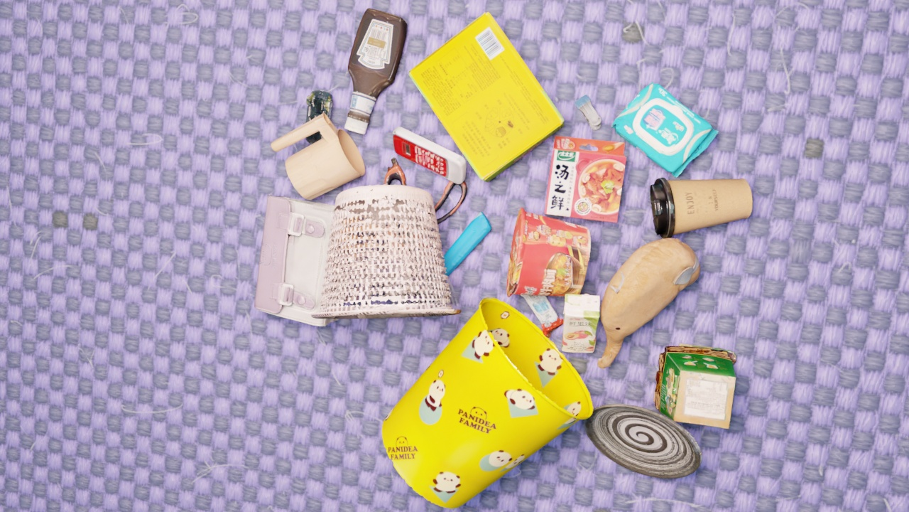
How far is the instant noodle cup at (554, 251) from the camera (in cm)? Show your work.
Opposite edges: (523, 208), (523, 294)
True size ~ 13.2 cm
Size in the image = 294 - 208 = 86 px
Focal length ~ 650 px
Distance from the camera = focal length * true size / size in the image = 650 * 13.2 / 86 = 99.8 cm
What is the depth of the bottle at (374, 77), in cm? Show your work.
Opposite edges: (388, 13), (354, 132)
True size ~ 20.3 cm
Size in the image = sqrt((388 - 354)**2 + (132 - 13)**2) = 124 px
Distance from the camera = focal length * true size / size in the image = 650 * 20.3 / 124 = 106.4 cm
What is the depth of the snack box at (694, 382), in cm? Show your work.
Opposite edges: (695, 346), (696, 424)
True size ~ 11.9 cm
Size in the image = sqrt((696 - 695)**2 + (424 - 346)**2) = 78 px
Distance from the camera = focal length * true size / size in the image = 650 * 11.9 / 78 = 99.2 cm
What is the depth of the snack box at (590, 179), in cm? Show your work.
Opposite edges: (591, 139), (582, 219)
True size ~ 12.5 cm
Size in the image = sqrt((591 - 582)**2 + (219 - 139)**2) = 81 px
Distance from the camera = focal length * true size / size in the image = 650 * 12.5 / 81 = 100.3 cm
